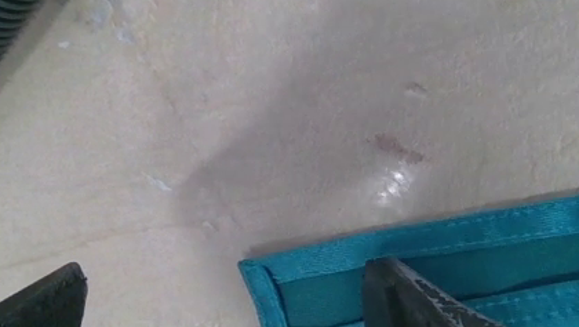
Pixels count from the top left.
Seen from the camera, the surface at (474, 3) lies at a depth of thirteen centimetres.
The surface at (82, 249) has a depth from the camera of twenty centimetres.
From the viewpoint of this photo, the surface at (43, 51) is eighteen centimetres away.
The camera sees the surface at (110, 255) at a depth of nineteen centimetres.
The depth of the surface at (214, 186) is seventeen centimetres.
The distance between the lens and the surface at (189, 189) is seventeen centimetres.
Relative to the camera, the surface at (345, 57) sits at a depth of fifteen centimetres.
